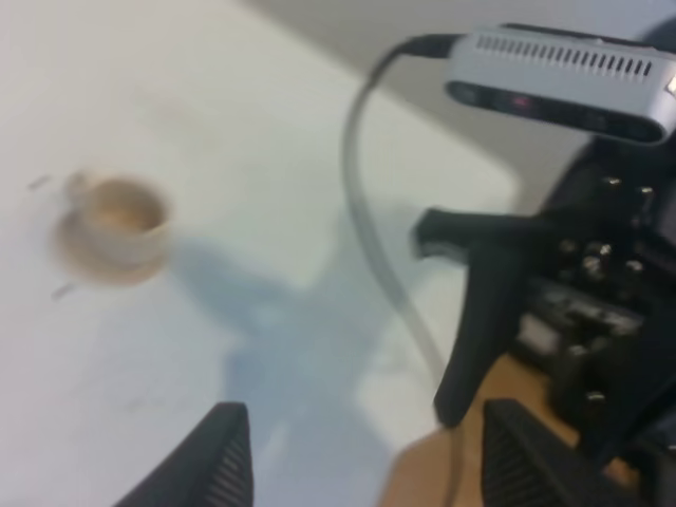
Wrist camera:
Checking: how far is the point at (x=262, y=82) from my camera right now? The point at (x=262, y=82) has a depth from the camera of 624 mm.
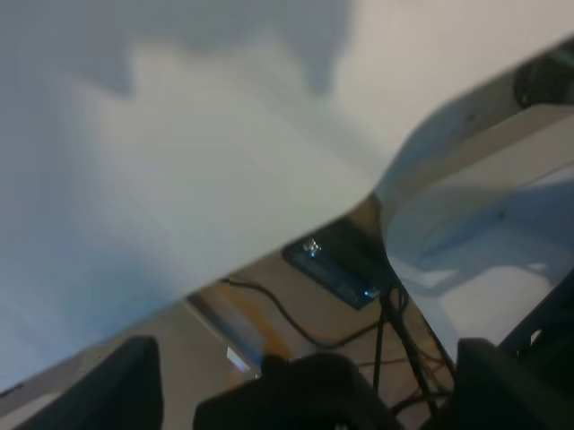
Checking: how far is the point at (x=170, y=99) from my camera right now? The point at (x=170, y=99) has a depth from the camera of 218 mm.
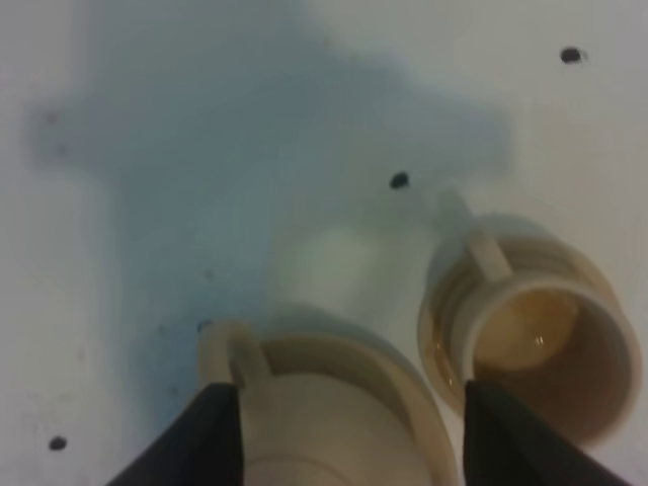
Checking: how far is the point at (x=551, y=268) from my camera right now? The point at (x=551, y=268) has a depth from the camera of 240 mm.
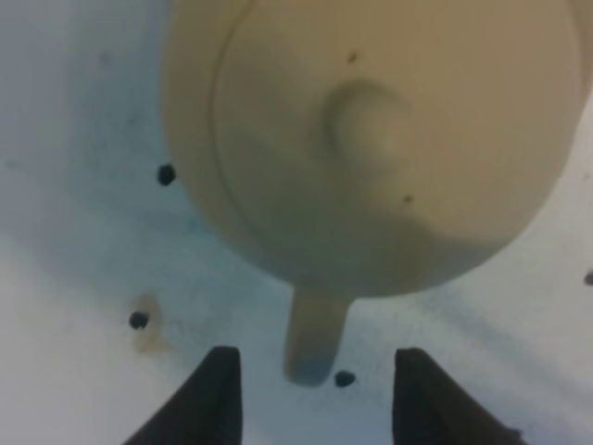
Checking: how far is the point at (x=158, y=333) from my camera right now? The point at (x=158, y=333) has a depth from the camera of 202 mm.
